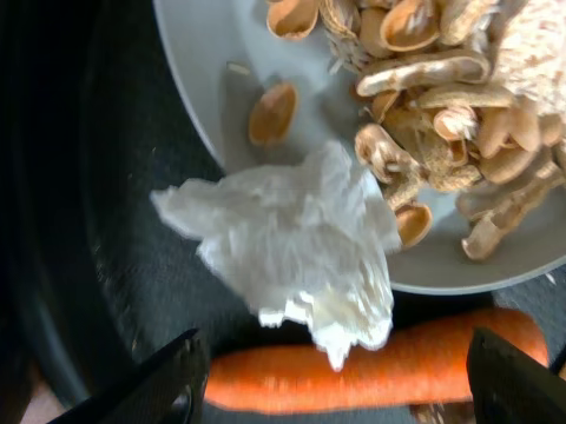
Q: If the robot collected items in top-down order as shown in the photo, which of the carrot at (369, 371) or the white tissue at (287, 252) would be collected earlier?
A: the white tissue
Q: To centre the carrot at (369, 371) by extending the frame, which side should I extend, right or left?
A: right
